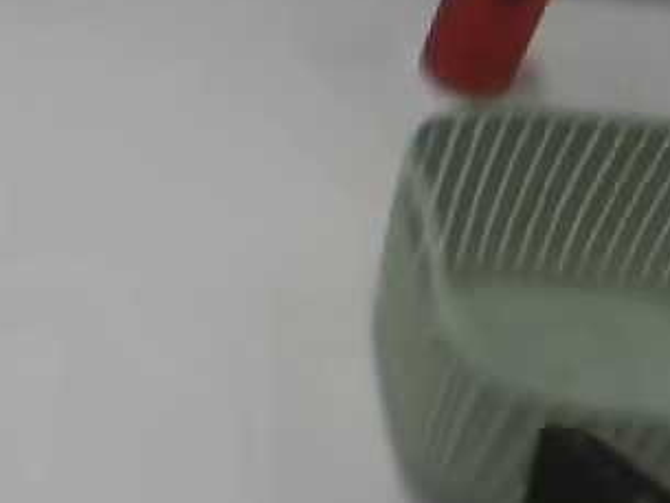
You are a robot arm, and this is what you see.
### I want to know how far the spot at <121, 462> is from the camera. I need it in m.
Around 0.432 meters.

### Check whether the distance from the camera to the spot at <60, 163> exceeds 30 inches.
No.

